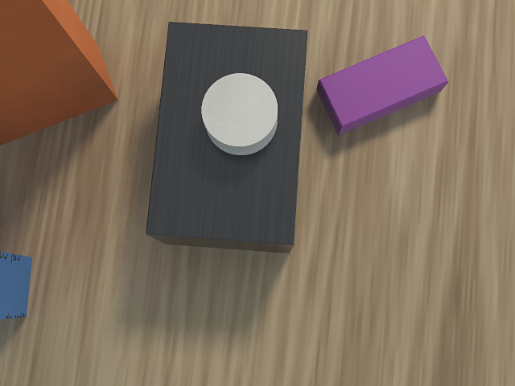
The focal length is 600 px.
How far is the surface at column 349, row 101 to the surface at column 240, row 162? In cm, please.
roughly 7.9 centimeters
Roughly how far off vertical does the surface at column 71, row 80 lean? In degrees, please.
roughly 0°
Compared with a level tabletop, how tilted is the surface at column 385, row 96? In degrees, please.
roughly 0°
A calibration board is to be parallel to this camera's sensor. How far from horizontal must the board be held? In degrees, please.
roughly 10°
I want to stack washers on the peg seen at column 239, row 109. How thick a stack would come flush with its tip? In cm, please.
roughly 1.7 centimeters
